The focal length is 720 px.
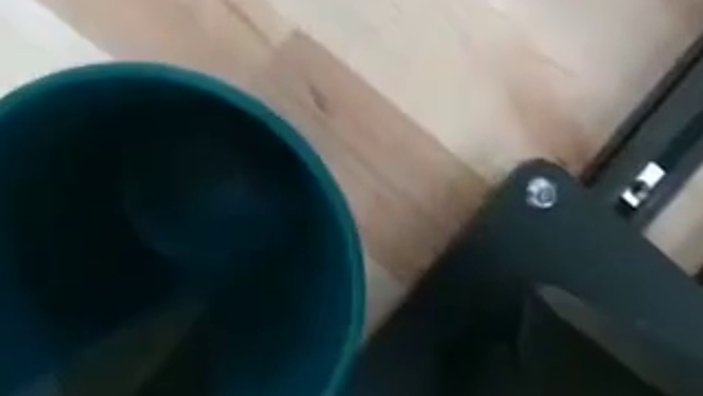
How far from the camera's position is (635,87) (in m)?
0.251

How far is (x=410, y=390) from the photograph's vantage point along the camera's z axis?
0.234 meters

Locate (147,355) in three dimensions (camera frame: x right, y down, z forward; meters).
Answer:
(-0.023, 0.017, 0.078)

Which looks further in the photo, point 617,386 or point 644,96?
point 644,96

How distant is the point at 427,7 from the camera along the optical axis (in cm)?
23.7

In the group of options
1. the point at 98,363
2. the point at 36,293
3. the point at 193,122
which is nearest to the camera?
the point at 98,363

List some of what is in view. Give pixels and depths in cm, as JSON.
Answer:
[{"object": "cup", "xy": [138, 264], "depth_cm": 22.0}]

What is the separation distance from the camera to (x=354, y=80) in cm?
23.9

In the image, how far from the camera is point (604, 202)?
0.771 ft

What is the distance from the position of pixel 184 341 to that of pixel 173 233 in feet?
0.494

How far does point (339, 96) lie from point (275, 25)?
0.031 meters

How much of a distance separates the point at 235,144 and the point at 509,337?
0.102 meters

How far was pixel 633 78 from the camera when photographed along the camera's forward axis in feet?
0.821

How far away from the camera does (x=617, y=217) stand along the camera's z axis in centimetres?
23.5

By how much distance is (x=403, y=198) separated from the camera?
249 millimetres

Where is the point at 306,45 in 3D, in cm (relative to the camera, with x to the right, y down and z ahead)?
(-1.5, -5.0, 23.4)

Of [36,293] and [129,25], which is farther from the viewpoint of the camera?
[129,25]

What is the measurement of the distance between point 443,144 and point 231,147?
7.3cm
